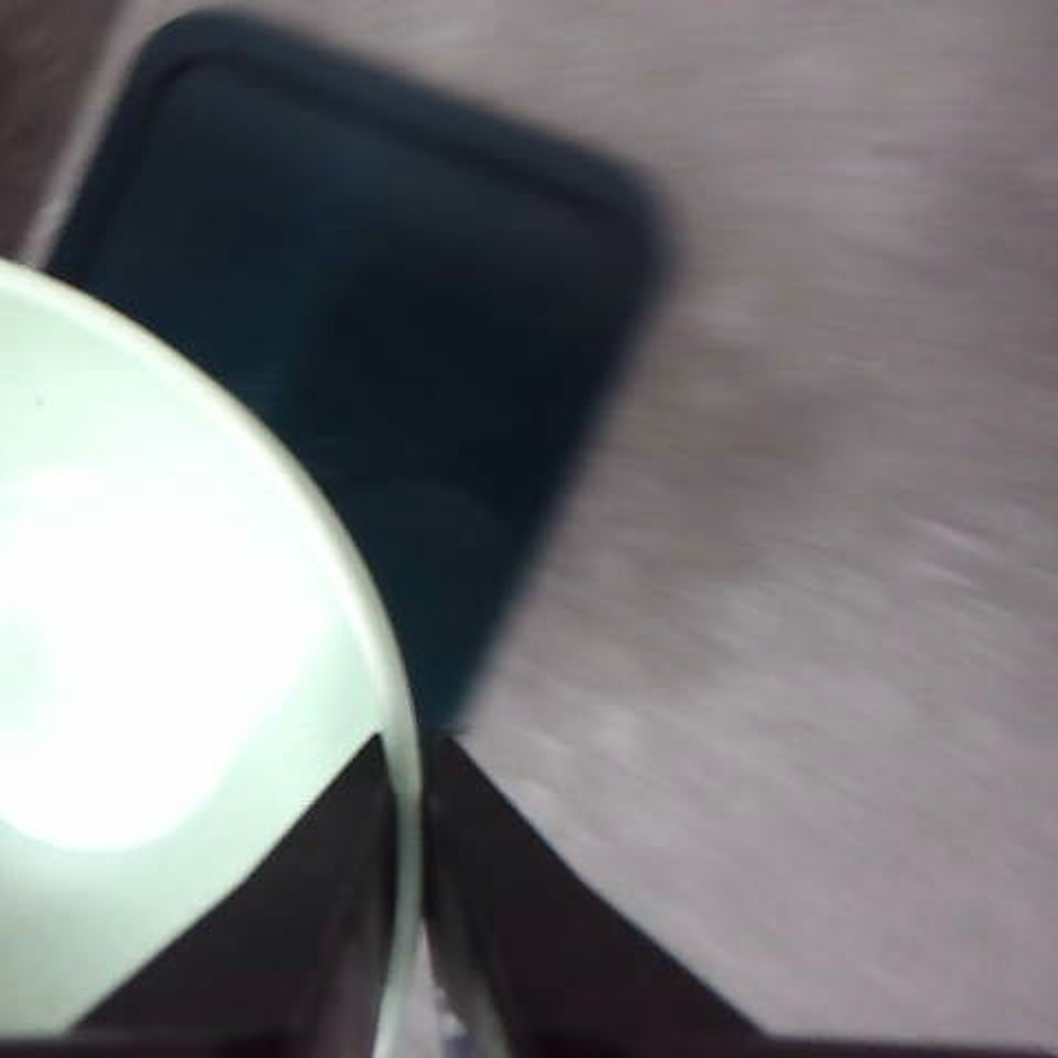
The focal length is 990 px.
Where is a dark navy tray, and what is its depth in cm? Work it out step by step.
Location: (415, 276)
Edges: (66, 223), (568, 467)
Apparent span = sqrt((568 - 66)^2 + (467 - 223)^2) = 558 px
Real span ≈ 15.8 cm
Distance = focal length * real span / apparent span = 990 * 15.8 / 558 = 28.0 cm
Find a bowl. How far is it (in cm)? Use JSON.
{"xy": [42, 640], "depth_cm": 16.7}
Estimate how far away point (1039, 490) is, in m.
0.245
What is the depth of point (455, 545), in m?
0.265
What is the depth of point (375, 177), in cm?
27.2
